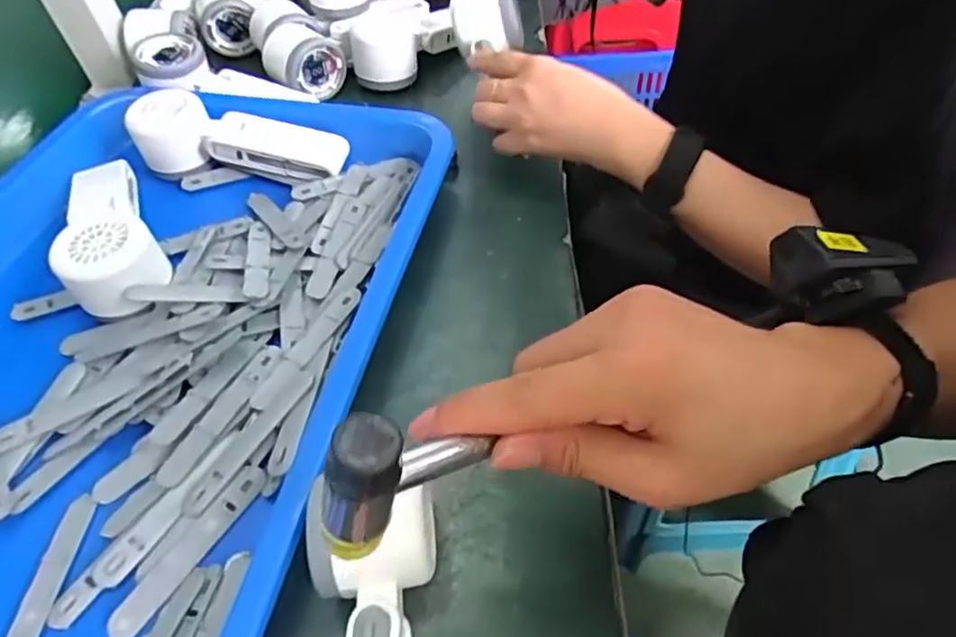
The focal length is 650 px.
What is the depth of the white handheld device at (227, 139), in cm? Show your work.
Edge pixels: (125, 128), (348, 142)
Physical size ≈ 18.1 cm
Apparent size = √((348 - 125)² + (142 - 128)²) = 223 px
Distance from the camera = focal length · physical size / apparent size = 650 · 18.1 / 223 = 52.8 cm
